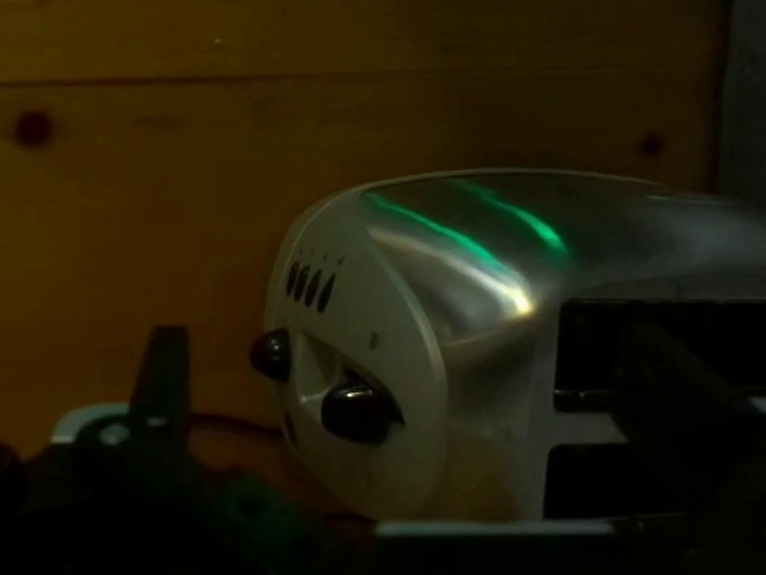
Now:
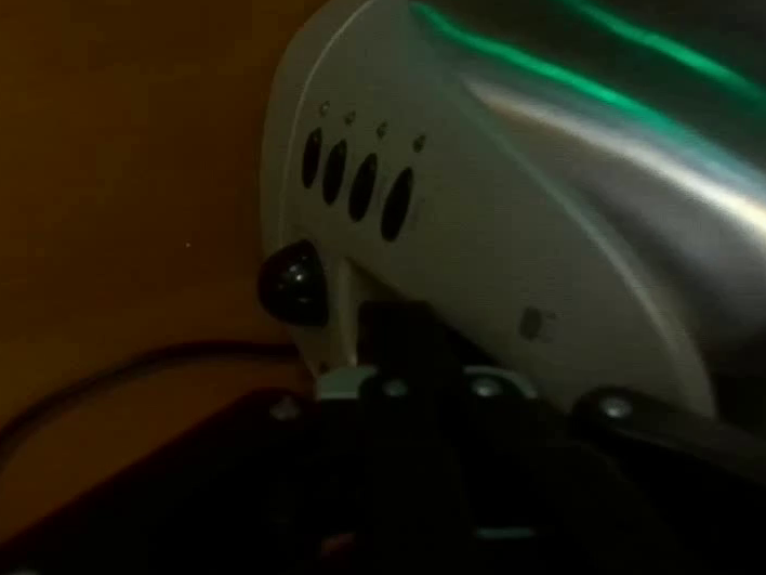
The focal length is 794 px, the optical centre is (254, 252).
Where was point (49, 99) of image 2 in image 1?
[147, 233]
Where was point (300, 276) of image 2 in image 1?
[276, 346]
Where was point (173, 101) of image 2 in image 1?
[222, 245]
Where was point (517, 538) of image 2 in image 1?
on the gripper
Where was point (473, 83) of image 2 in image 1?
[371, 228]
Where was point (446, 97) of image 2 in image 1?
[361, 236]
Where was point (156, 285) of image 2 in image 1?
[193, 366]
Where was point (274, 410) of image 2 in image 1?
on the gripper
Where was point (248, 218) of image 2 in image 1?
[260, 330]
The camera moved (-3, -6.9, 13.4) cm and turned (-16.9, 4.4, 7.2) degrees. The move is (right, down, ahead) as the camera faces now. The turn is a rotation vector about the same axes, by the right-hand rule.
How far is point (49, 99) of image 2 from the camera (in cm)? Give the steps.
Match in image 1: (147, 233)
Lens distortion: small
With the camera's turn undone = (147, 233) rotated by (16.9, -4.4, -7.2) degrees = (60, 7)
Disparity in y = 7 - 99 = -92 px
Pixels from centre = 7 - 252 = -245 px
Depth = (focal length * move down - pixels from centre * move ahead) / disparity = (794 * (-6.9) - (-245) * 13.4) / (-92) = (-5478.6 - (-3283)) / (-92) = -2195.6 / (-92) = 23.9 cm
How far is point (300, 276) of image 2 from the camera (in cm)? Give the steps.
Match in image 1: (276, 346)
Lens distortion: small
With the camera's turn undone = (276, 346) rotated by (16.9, -4.4, -7.2) degrees = (211, 111)
Disparity in y = 111 - 276 = -165 px
Pixels from centre = 111 - 252 = -141 px
Depth = (focal length * move down - pixels from centre * move ahead) / disparity = (794 * (-6.9) - (-141) * 13.4) / (-165) = (-5478.6 - (-1889.4)) / (-165) = -3589.2 / (-165) = 21.8 cm
